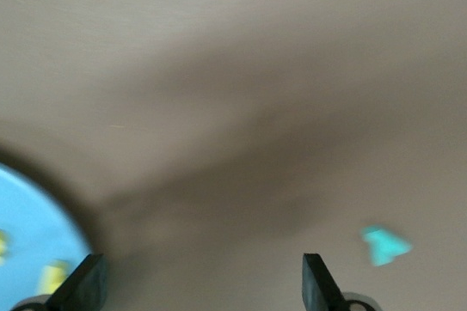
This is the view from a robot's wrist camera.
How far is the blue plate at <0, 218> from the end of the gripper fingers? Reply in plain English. 154 mm.
